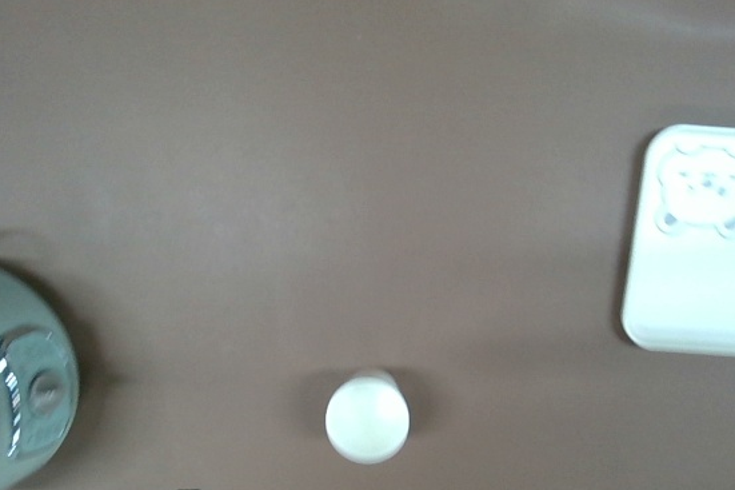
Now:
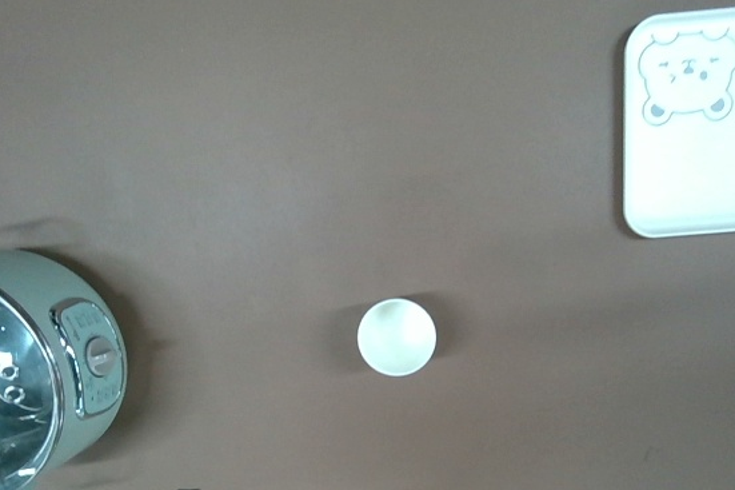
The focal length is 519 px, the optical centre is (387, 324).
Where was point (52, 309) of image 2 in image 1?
[0, 337]
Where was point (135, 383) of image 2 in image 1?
[85, 415]
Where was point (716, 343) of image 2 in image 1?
[697, 462]
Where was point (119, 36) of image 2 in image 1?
[122, 54]
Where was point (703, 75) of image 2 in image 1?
[721, 191]
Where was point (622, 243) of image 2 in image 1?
[616, 348]
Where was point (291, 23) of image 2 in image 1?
[306, 69]
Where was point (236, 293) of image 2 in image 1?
[207, 338]
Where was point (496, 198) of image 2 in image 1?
[494, 282]
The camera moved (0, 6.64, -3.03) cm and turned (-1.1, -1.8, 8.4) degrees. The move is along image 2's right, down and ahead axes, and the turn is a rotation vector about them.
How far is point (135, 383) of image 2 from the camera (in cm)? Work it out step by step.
Match in image 1: (85, 415)
Lens distortion: small
Corrected for the turn = (85, 415) rotated by (1.1, 1.8, -8.4) degrees = (123, 444)
Parallax in y = 444 - 383 = 61 px
Pixels from centre = 444 - 324 = 120 px
Depth = (focal length * move down - pixels from centre * move ahead) / parallax = (519 * 6.64 - 120 * (-3.03)) / 61 = (3446.16 - (-363.6)) / 61 = 3809.76 / 61 = 62.5 cm
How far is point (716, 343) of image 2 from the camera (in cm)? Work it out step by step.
Match in image 1: (697, 462)
Lens distortion: small
Corrected for the turn = (697, 462) rotated by (1.1, 1.8, -8.4) degrees = (735, 405)
Parallax in y = 405 - 343 = 62 px
Pixels from centre = 405 - 324 = 81 px
Depth = (focal length * move down - pixels from centre * move ahead) / parallax = (519 * 6.64 - 81 * (-3.03)) / 62 = (3446.16 - (-245.43)) / 62 = 3691.59 / 62 = 59.5 cm
